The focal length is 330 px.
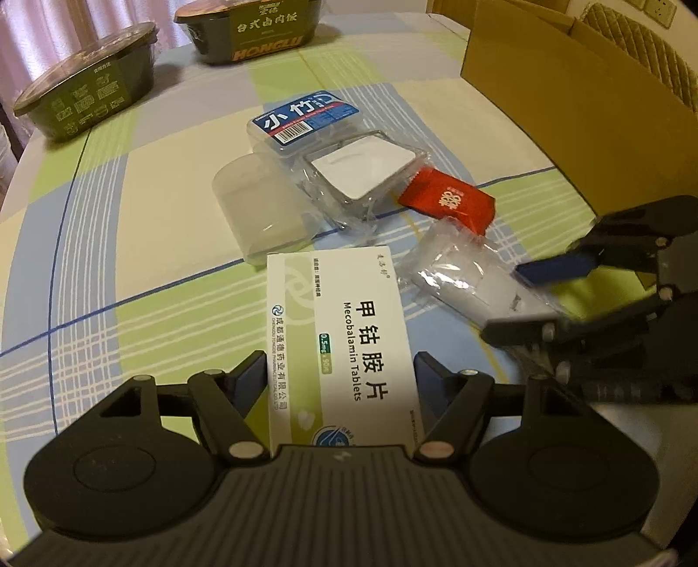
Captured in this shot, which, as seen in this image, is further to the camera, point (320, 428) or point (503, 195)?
point (503, 195)

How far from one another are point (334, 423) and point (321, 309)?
0.055 metres

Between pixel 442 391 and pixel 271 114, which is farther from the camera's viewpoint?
pixel 271 114

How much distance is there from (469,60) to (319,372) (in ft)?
1.300

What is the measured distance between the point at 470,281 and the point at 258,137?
0.619ft

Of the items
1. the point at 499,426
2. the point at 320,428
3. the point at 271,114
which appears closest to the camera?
the point at 320,428

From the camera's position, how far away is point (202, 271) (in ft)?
0.679

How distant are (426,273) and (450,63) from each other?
360 millimetres

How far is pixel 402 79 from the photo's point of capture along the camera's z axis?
0.330m

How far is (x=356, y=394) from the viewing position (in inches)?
5.45

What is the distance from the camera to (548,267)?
178 mm

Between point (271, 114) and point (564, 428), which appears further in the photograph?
point (271, 114)

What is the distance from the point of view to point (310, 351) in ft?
0.488

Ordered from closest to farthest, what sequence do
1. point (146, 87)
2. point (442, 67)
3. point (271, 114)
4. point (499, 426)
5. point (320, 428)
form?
point (320, 428) → point (499, 426) → point (271, 114) → point (146, 87) → point (442, 67)

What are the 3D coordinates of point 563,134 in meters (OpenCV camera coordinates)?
(0.215, -0.148, 0.248)

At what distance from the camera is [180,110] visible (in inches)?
11.53

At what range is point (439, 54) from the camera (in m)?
0.379

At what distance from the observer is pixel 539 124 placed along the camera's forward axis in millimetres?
271

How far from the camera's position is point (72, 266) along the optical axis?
0.204 metres

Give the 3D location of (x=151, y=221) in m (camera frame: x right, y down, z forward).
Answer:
(-0.154, -0.049, 0.225)

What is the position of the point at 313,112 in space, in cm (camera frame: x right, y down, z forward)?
(-2.6, -13.8, 24.0)

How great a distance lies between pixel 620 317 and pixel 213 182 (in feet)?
0.911
